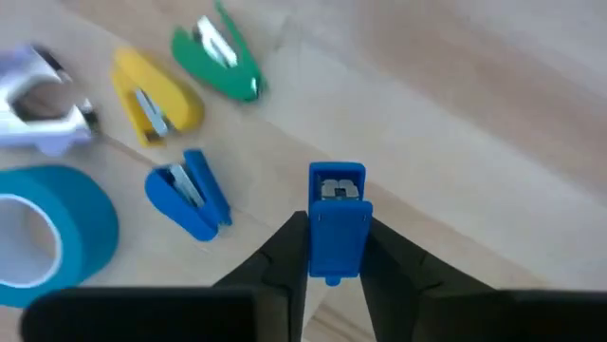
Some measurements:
Query: Could you tell me how far apart the spot at x=346, y=186 and the spot at x=376, y=264 really are, in cm?
Result: 2.5 cm
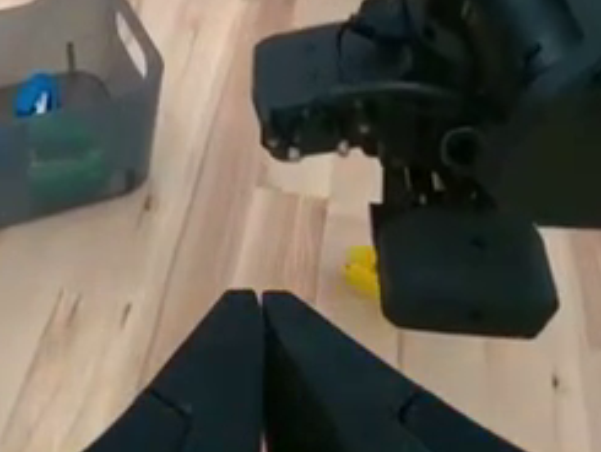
Query: Could you tell me how far apart the spot at x=84, y=379 and the spot at x=101, y=384 really are, in cm?
Result: 0.9 cm
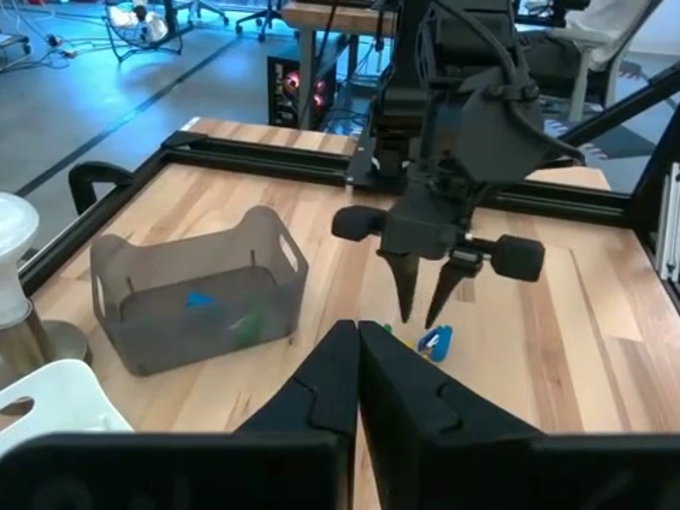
Query: Could you tell me how far apart the spot at x=40, y=24 and the spot at x=516, y=155 really are, in cm?
Result: 540.5 cm
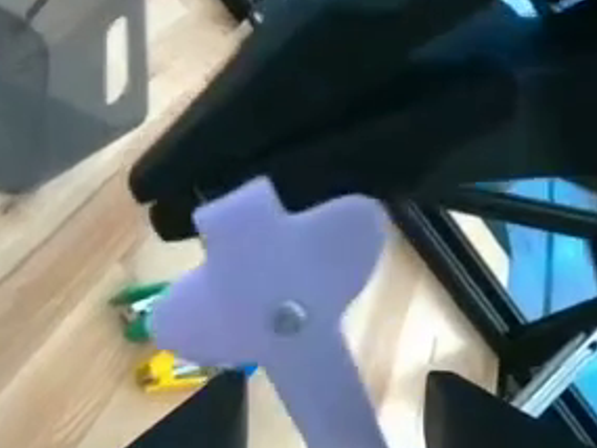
Query: Could you tell me how far apart the spot at x=214, y=315 and the spot at x=116, y=241 really are, in cm?
Result: 31.3 cm
